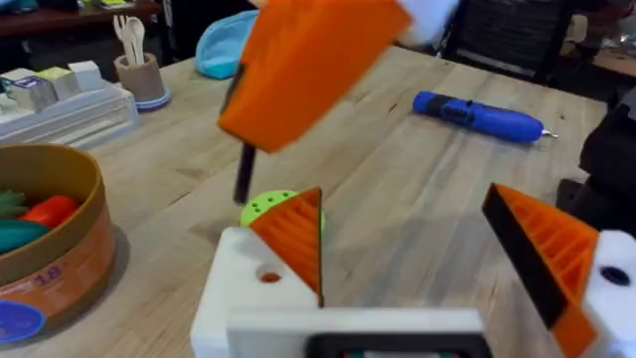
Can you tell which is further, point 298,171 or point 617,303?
point 298,171

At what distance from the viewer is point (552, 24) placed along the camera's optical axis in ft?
4.503

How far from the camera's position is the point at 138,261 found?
1.121 feet

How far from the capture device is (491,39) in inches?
60.04

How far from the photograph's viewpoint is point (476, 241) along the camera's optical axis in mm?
403

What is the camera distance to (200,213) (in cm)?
39.9

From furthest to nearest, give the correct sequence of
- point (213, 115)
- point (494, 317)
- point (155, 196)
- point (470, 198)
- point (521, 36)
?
point (521, 36), point (213, 115), point (470, 198), point (155, 196), point (494, 317)

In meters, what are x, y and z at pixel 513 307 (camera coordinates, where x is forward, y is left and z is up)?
(0.338, -0.185, -0.117)

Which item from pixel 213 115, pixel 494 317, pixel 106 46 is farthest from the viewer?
pixel 106 46

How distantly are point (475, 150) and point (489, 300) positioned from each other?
0.926ft

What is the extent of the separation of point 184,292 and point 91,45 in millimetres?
2924

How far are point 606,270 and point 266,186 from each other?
36.4cm

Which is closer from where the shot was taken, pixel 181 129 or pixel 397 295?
pixel 397 295

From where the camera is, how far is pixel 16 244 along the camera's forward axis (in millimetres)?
230

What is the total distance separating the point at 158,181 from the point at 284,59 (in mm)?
398

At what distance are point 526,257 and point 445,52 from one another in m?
1.746

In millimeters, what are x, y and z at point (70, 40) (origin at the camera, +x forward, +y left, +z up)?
(2480, 1682, 976)

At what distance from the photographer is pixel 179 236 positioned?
1.216ft

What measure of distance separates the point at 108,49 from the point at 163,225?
2.789 meters

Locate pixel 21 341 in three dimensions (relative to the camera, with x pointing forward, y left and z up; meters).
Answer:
(0.274, 0.223, -0.120)

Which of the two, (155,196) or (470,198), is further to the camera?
(470,198)

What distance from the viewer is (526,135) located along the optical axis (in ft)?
1.876

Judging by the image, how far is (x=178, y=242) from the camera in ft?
1.196
